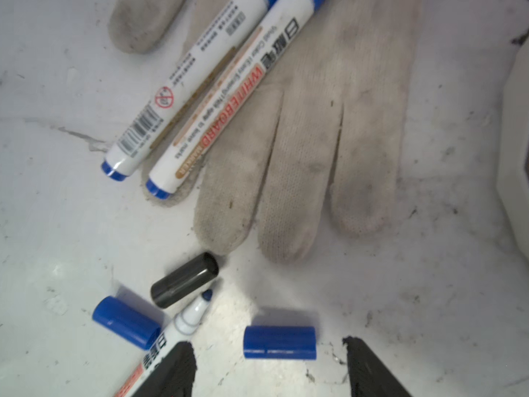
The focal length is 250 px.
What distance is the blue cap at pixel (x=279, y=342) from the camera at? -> about 11.3 cm
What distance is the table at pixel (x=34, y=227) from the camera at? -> about 15.3 cm
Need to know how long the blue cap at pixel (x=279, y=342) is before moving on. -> about 3.4 cm
